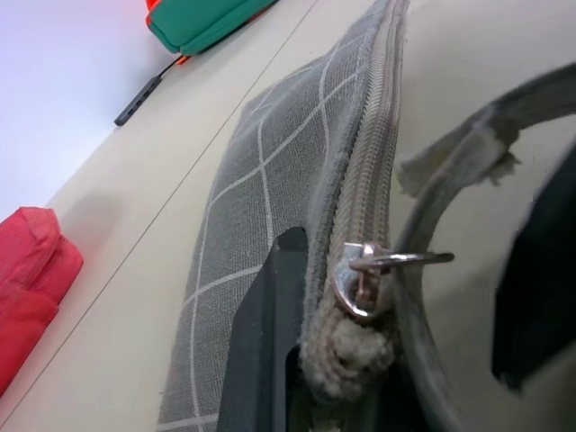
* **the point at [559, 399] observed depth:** 2.6 in
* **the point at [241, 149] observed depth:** 5.6 in
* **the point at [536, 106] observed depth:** 2.5 in
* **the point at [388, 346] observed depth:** 2.3 in
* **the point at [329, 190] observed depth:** 2.9 in
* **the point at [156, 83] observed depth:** 25.9 in
